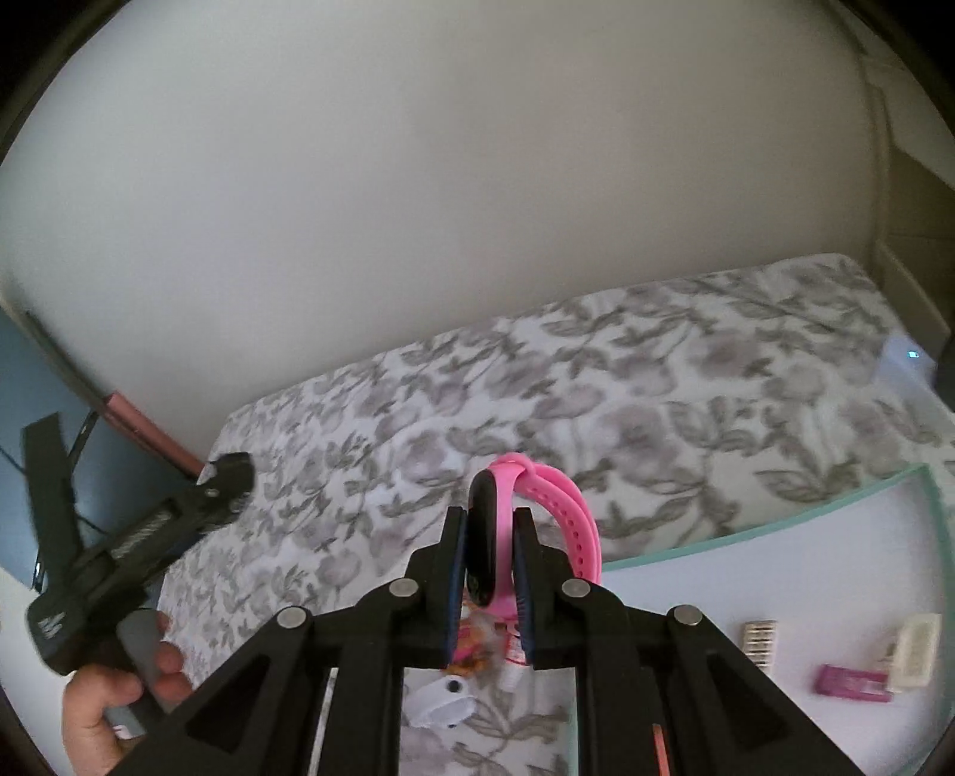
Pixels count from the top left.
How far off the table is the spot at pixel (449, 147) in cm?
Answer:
About 21.6cm.
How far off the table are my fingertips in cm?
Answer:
About 15.3cm.
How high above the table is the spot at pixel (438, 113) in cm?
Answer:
About 26.0cm.
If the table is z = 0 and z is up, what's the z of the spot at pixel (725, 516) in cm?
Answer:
About 0.0cm.
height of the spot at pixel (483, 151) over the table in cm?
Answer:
About 19.6cm.
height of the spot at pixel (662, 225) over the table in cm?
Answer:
About 4.7cm.
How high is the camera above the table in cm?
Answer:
About 26.5cm.
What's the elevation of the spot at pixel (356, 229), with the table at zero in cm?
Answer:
About 17.9cm.
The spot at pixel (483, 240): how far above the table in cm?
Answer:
About 9.0cm.
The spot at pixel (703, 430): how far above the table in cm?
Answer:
About 0.0cm.
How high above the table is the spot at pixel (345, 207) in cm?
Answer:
About 21.5cm.
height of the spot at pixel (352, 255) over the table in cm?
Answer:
About 14.9cm.
